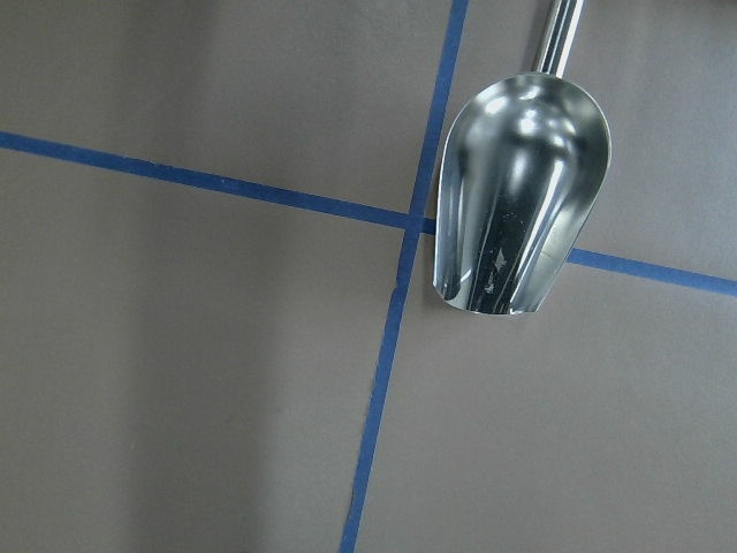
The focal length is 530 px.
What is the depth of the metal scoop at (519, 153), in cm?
31.0
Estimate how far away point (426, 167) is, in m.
0.346
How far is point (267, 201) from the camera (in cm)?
34.2
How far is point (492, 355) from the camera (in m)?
0.355
